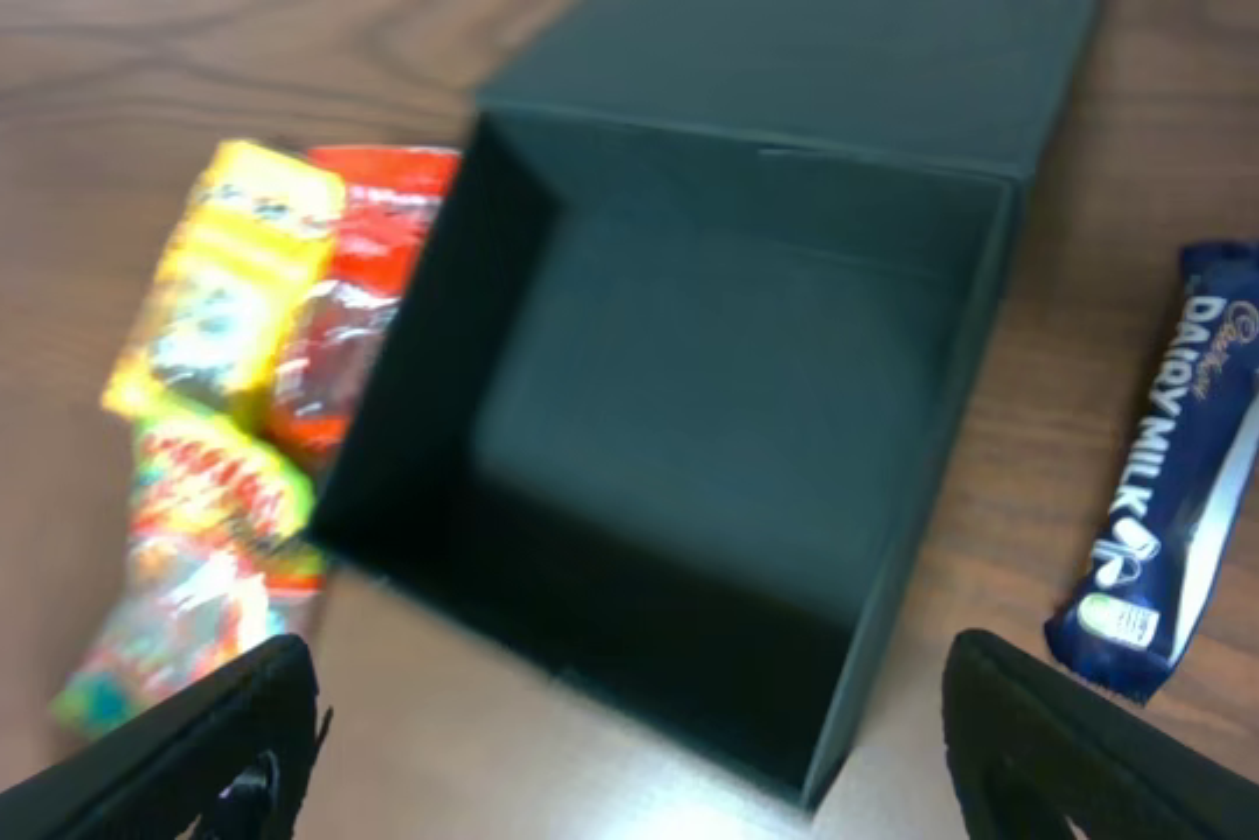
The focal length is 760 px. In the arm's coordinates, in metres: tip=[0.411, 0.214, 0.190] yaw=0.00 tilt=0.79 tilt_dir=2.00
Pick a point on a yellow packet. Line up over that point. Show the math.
Yellow packet: pixel (248, 248)
Where the gripper would land: (833, 655)
Offset right in the image ≈ -0.280 m
Offset up in the image ≈ 0.197 m
Image right, in the arm's axes = (cos(yaw), sin(yaw)) = (cos(0.00), sin(0.00)) = (1.000, 0.000)
Image up, in the arm's axes = (-sin(yaw), cos(yaw)) = (0.000, 1.000)
Move = offset right × image right + offset up × image up = -0.280 × (1.000, 0.000) + 0.197 × (0.000, 1.000) = (-0.280, 0.197) m
Goal = tip + move = (0.411, 0.214) + (-0.280, 0.197) = (0.131, 0.411) m
Length of the move = √((-0.280)² + 0.197²) = 0.342 m
Already lined up (within 0.02 m)? 0.342 ≥ 0.02, so no
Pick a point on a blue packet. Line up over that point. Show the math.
Blue packet: pixel (1120, 631)
Where the gripper would land: (833, 655)
Offset right in the image ≈ 0.085 m
Offset up in the image ≈ 0.009 m
Image right, in the arm's axes = (cos(yaw), sin(yaw)) = (cos(0.00), sin(0.00)) = (1.000, 0.000)
Image up, in the arm's axes = (-sin(yaw), cos(yaw)) = (0.000, 1.000)
Move = offset right × image right + offset up × image up = 0.085 × (1.000, 0.000) + 0.009 × (0.000, 1.000) = (0.085, 0.009) m
Goal = tip + move = (0.411, 0.214) + (0.085, 0.009) = (0.496, 0.223) m
Length of the move = √(0.085² + 0.009²) = 0.085 m
Already lined up (within 0.02 m)? 0.085 ≥ 0.02, so no
